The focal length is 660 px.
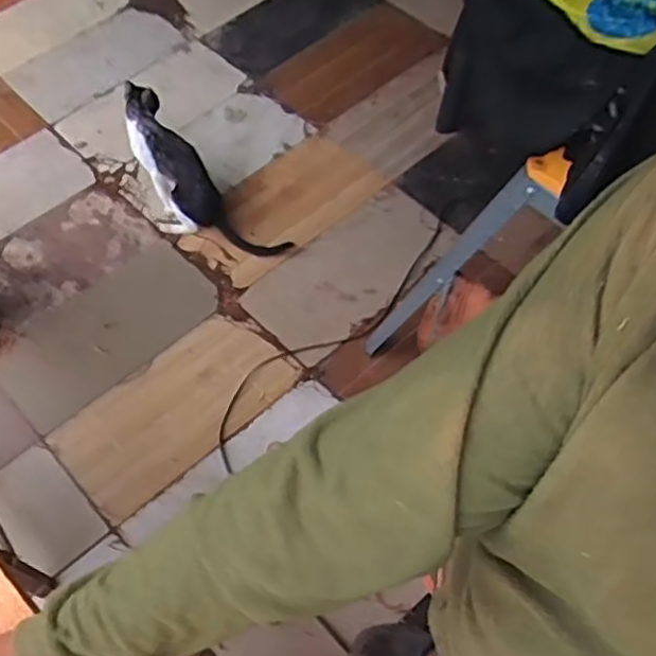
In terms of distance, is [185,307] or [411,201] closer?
[185,307]

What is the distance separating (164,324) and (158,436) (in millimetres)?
331

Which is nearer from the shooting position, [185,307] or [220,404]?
[220,404]

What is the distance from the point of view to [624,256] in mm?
260

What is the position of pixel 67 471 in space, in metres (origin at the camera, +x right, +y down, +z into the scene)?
(-0.616, 0.337, 1.490)

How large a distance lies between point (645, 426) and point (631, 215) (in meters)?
0.08

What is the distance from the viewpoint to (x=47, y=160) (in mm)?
2041

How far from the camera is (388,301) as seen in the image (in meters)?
1.81

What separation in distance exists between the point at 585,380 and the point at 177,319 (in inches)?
62.54

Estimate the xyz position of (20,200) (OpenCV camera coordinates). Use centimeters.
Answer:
(-92.5, -37.7, 198.1)

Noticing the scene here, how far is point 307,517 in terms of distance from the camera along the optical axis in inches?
14.59

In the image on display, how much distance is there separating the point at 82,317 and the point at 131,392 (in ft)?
0.97

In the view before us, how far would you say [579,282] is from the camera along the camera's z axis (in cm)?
27.6

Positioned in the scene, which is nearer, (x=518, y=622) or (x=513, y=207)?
(x=518, y=622)

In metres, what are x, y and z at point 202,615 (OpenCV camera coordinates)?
(-0.080, 0.184, 0.400)

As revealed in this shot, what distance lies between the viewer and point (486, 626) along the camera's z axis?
41.9 centimetres

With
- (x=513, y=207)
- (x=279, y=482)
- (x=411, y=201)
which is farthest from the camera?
(x=411, y=201)

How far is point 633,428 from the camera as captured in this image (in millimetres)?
254

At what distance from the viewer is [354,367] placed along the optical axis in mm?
1663

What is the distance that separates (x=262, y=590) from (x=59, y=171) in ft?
6.33

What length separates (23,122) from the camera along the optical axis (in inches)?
84.62

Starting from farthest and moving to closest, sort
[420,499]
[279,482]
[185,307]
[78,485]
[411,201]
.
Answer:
[411,201] → [185,307] → [78,485] → [279,482] → [420,499]

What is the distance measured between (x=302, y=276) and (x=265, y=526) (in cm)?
146.3
